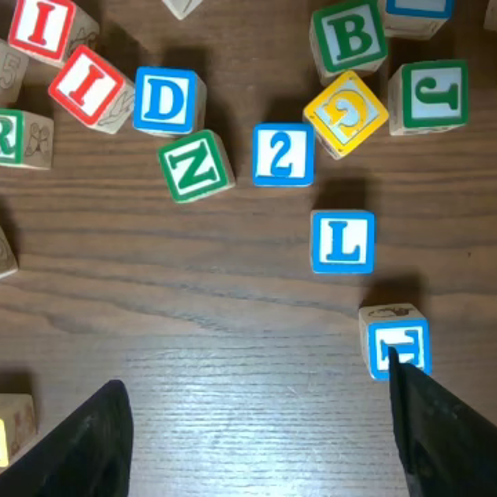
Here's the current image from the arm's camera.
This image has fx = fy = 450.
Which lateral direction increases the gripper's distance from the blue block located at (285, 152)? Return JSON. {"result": "left"}
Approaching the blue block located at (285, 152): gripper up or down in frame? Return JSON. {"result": "up"}
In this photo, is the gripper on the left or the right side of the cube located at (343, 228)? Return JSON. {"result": "left"}
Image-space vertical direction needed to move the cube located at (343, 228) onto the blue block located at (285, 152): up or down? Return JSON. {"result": "up"}
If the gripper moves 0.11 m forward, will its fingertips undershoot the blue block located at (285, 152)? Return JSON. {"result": true}
